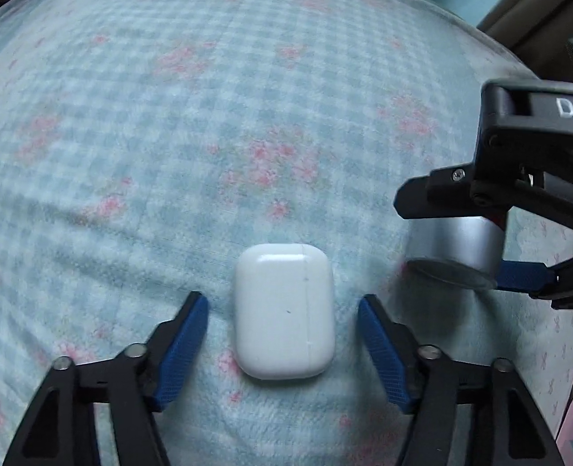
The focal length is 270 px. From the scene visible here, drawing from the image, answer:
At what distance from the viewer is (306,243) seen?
12.9cm

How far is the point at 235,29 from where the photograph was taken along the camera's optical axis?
0.169 metres

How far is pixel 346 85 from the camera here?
0.165 meters

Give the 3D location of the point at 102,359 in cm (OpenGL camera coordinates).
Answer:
(-8.5, -5.9, -9.7)

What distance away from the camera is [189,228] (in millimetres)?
121

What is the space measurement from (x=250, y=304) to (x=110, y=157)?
110 millimetres

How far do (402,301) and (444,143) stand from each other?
119mm

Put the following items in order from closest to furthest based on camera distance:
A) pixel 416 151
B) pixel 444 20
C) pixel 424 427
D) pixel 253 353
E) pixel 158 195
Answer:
pixel 424 427
pixel 253 353
pixel 158 195
pixel 416 151
pixel 444 20

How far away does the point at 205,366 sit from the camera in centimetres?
10.5

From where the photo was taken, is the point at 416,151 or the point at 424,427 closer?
the point at 424,427

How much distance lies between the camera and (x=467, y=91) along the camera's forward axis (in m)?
0.198

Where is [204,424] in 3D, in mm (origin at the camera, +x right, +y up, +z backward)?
(-36, -86, -97)

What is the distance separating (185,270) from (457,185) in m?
0.114

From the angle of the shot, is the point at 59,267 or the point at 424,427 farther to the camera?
the point at 59,267

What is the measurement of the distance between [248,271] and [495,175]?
9.4cm

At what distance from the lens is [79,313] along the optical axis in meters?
0.100

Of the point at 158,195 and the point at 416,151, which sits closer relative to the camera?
the point at 158,195

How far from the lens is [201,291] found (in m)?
0.114

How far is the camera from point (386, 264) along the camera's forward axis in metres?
0.133

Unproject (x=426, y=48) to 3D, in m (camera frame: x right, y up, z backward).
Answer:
(0.144, 0.189, -0.207)

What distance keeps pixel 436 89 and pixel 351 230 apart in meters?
0.163

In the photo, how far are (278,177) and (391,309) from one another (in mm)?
88

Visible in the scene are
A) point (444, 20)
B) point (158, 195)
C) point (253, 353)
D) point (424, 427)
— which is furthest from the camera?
point (444, 20)
